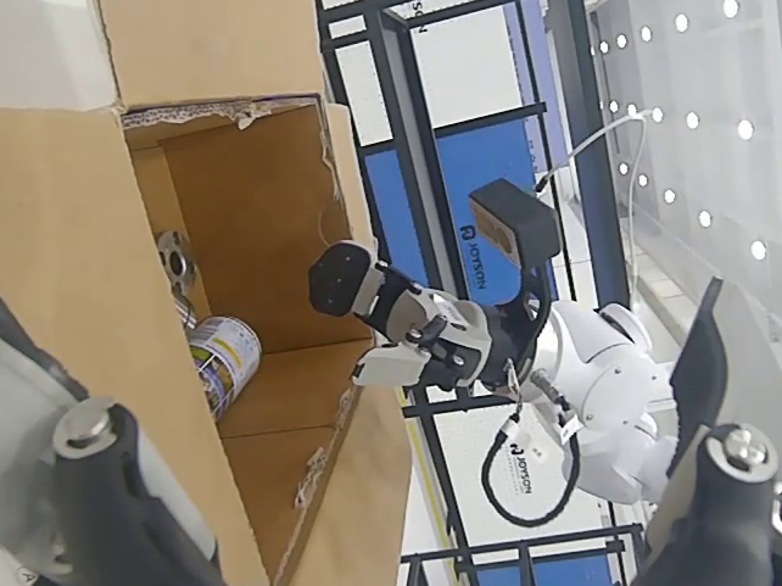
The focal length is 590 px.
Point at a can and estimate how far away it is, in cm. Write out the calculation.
Position in the image: (224, 350)
Endpoints: (214, 315), (240, 391)
Size in pixels = √((240 − 214)² + (391 − 315)²) = 80 px
Physical size ≈ 6.6 cm
Distance from the camera = focal length × physical size ÷ size in pixels = 590 × 6.6 ÷ 80 = 48.7 cm
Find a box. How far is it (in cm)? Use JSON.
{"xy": [219, 140], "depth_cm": 51.5}
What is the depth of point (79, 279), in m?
0.18
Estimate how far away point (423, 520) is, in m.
3.26
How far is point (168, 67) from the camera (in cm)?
23.6
